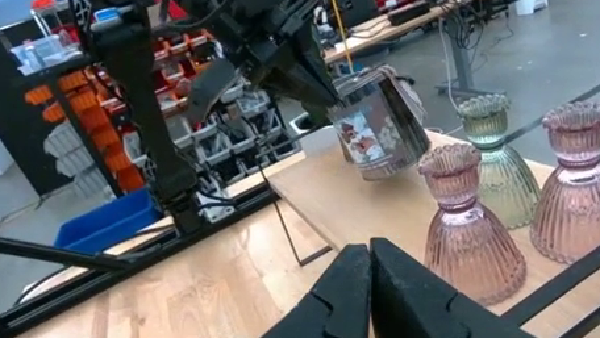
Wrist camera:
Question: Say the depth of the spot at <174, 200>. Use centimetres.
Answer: 78.3 cm

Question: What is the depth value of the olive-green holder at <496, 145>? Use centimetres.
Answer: 31.7 cm

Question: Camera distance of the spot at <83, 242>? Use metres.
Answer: 2.137 m

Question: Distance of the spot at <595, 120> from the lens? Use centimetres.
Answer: 24.4 cm

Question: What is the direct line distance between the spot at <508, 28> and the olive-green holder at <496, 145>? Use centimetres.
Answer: 475.0 cm

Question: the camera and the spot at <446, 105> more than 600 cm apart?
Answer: no

